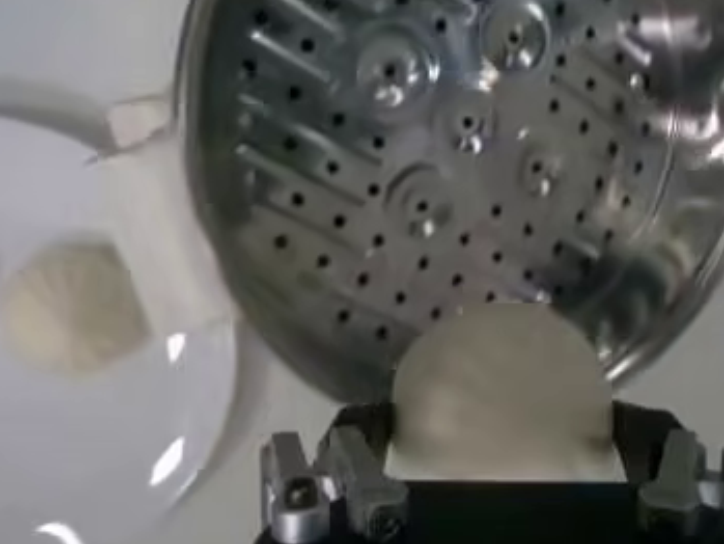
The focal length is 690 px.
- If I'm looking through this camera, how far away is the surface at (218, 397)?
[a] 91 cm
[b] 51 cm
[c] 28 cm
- [b]
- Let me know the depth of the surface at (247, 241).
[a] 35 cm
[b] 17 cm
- [a]
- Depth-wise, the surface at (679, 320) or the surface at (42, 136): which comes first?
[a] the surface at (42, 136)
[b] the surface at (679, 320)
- [b]
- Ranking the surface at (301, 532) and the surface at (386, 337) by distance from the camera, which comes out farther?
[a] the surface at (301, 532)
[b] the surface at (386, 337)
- [b]
